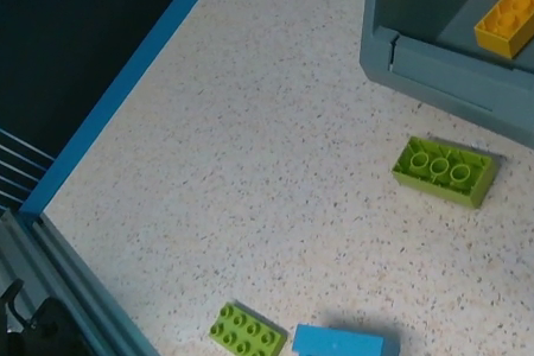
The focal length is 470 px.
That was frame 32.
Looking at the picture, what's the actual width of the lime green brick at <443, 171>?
0.038 metres
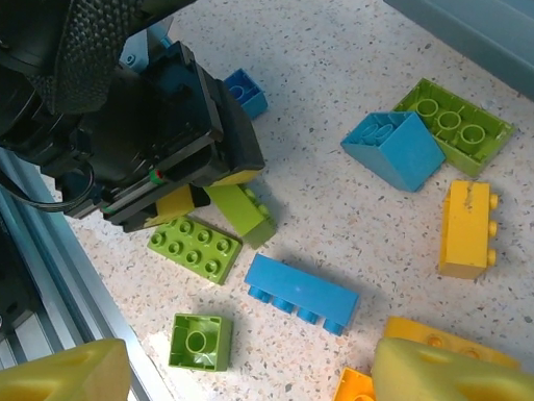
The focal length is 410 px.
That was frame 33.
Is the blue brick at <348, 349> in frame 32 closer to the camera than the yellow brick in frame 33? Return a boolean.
false
